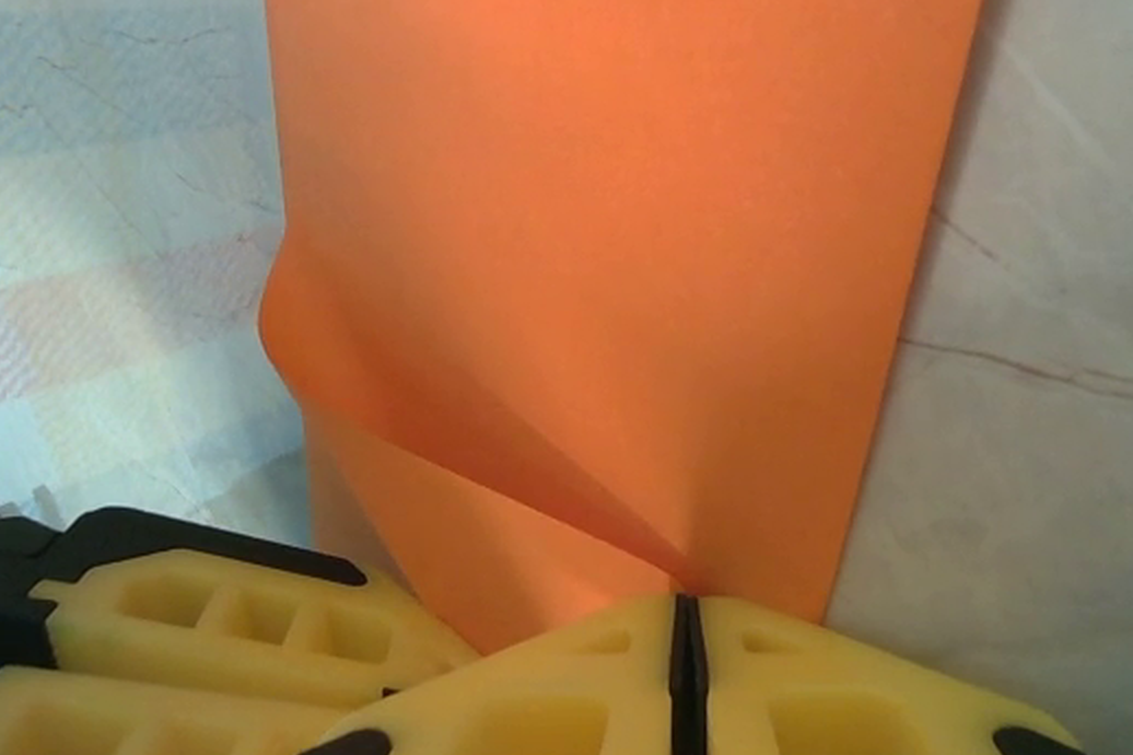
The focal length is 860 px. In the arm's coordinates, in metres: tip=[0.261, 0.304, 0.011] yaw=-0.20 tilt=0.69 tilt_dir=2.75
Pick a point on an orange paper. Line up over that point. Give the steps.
Orange paper: at (622, 49)
Going straight down, the gripper lands at: (700, 629)
Error right in the picture ~ -0.006 m
Error up in the picture ~ 0.061 m
Picture right, in the arm's axes = (cos(yaw), sin(yaw)) = (cos(-0.20), sin(-0.20)) = (0.980, -0.199)
Picture up, in the arm's axes = (-sin(yaw), cos(yaw)) = (0.199, 0.980)
Move = error right * picture right + error up * picture up = -0.006 * (0.980, -0.199) + 0.061 * (0.199, 0.980) = (0.006, 0.061) m
New position = tip + move = (0.261, 0.304) + (0.006, 0.061) = (0.267, 0.365) m
Distance to move = sqrt(0.006**2 + 0.061**2) = 0.061 m
Already lined up (within 0.02 m)? 0.061 >= 0.02, so no
